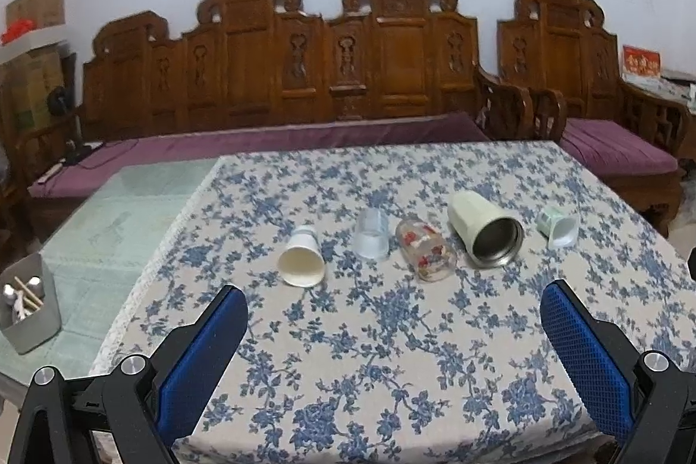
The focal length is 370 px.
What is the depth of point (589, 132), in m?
1.426
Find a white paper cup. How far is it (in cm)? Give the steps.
Pixel: (302, 259)
Edges: (291, 233), (307, 288)
Size in the image = √((307 − 291)² + (288 − 233)²) = 57 px
Real size ≈ 8.5 cm
Depth = focal length × real size / size in the image = 370 × 8.5 / 57 = 55.2 cm
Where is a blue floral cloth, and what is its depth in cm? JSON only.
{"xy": [396, 350], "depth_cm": 41.6}
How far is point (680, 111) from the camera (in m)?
1.191
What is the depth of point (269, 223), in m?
0.667
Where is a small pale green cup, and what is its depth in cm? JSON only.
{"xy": [558, 226], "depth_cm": 57.9}
